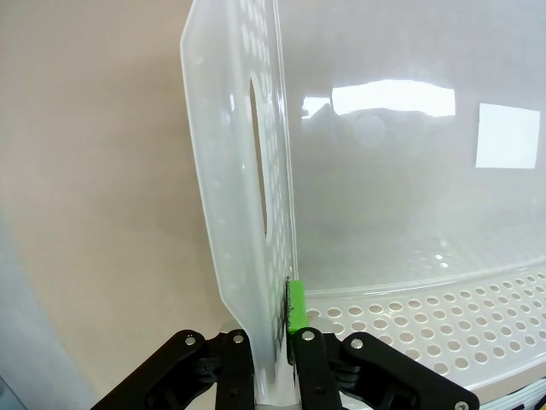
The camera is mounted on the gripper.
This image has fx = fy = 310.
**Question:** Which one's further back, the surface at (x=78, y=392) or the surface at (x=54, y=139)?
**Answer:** surface at (x=78, y=392)

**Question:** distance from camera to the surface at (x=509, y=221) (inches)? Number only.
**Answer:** 6.0

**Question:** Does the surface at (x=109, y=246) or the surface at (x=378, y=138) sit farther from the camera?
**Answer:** surface at (x=109, y=246)

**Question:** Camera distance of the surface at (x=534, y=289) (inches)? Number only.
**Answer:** 5.7

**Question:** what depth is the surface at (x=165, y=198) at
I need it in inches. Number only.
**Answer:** 6.2

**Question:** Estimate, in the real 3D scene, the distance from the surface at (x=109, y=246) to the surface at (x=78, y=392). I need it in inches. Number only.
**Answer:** 9.0

